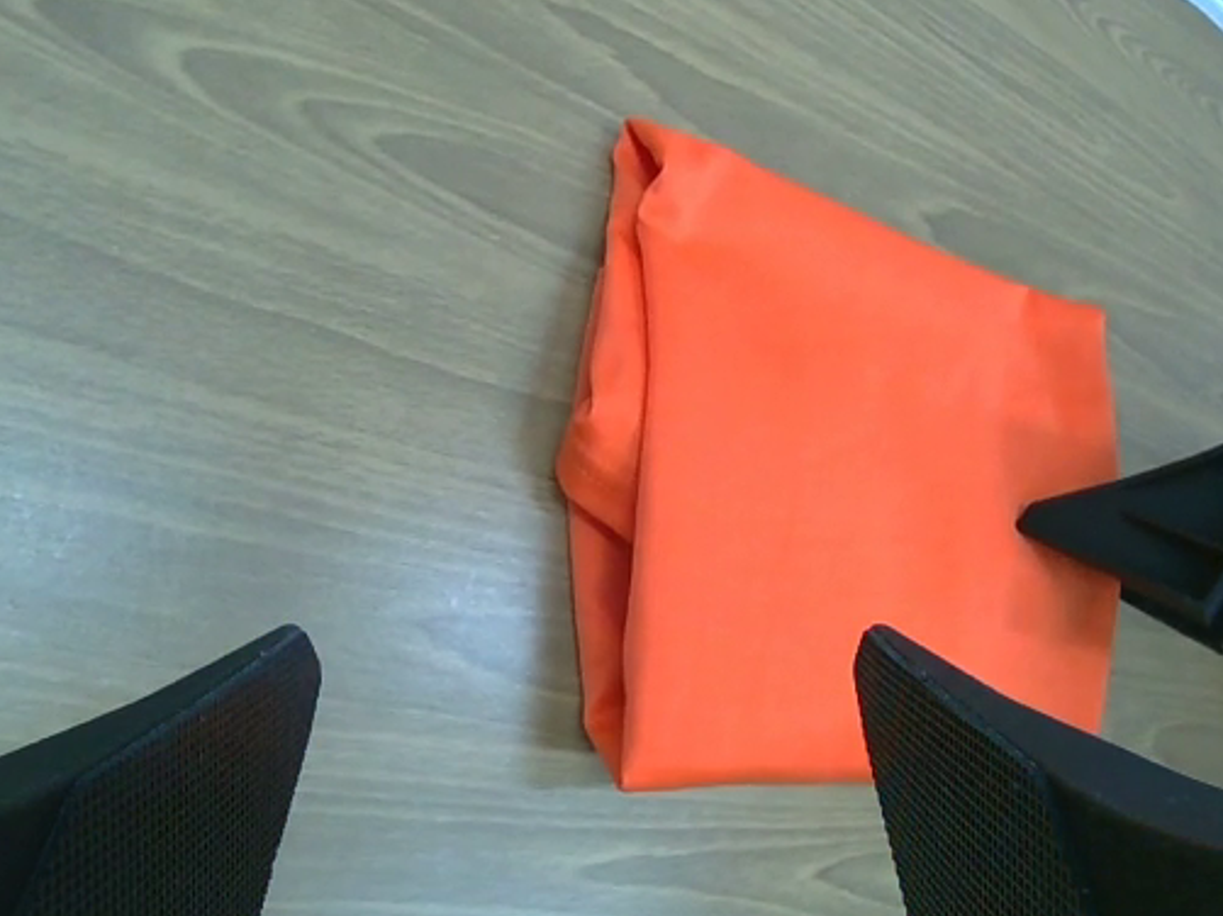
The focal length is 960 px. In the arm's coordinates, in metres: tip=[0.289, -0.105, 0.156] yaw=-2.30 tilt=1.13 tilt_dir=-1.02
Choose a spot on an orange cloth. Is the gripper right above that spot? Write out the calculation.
Orange cloth: pixel (822, 415)
Going straight down, the gripper lands at: (339, 671)
Gap right in the picture ≈ 0.162 m
Gap up in the picture ≈ 0.093 m
Picture right, in the arm's axes = (cos(yaw), sin(yaw)) = (cos(-2.30), sin(-2.30)) = (-0.666, -0.746)
Picture up, in the arm's axes = (-sin(yaw), cos(yaw)) = (0.746, -0.666)
Move = gap right × picture right + gap up × picture up = 0.162 × (-0.666, -0.746) + 0.093 × (0.746, -0.666) = (-0.039, -0.183) m
Goal = tip + move = (0.289, -0.105) + (-0.039, -0.183) = (0.250, -0.288) m
Length of the move = √((-0.039)² + (-0.183)²) = 0.187 m
Lined up (within 0.02 m)? 0.187 ≥ 0.02, so no
